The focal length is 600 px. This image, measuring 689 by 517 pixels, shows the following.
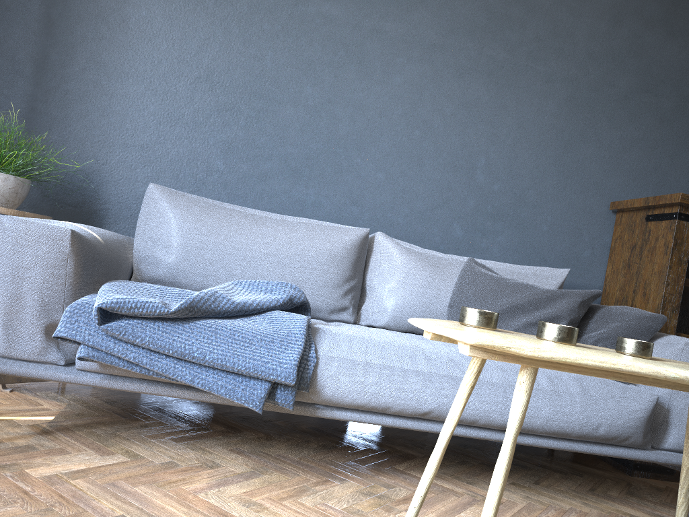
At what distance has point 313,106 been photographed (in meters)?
2.58

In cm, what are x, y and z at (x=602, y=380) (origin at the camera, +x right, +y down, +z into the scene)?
(85, 37, 196)

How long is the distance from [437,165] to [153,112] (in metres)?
1.24

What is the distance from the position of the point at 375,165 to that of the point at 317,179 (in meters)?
0.27

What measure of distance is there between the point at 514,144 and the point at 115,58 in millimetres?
1771

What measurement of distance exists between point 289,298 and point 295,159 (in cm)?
90

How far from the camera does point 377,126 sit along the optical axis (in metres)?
2.63

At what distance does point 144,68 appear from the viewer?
8.00 ft

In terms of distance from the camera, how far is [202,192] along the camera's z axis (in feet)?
8.19

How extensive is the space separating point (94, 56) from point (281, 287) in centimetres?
132

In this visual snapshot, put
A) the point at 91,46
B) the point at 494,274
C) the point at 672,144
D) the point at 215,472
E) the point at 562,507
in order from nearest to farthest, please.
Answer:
the point at 215,472 → the point at 562,507 → the point at 494,274 → the point at 91,46 → the point at 672,144

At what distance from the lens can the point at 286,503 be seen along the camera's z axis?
1510 millimetres

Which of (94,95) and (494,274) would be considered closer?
(494,274)

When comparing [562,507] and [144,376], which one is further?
[562,507]

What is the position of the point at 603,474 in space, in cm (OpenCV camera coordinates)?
(103, 83, 238)

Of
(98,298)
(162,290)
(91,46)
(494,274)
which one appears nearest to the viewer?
(98,298)

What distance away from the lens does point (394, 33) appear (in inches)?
104

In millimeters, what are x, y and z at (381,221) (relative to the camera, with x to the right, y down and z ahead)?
(163, -208, 2647)

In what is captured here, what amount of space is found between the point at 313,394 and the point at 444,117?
1570mm

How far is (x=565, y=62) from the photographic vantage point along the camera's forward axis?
2.80m

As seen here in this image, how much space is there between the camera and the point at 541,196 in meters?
2.79

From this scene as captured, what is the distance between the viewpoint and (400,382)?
5.54 feet
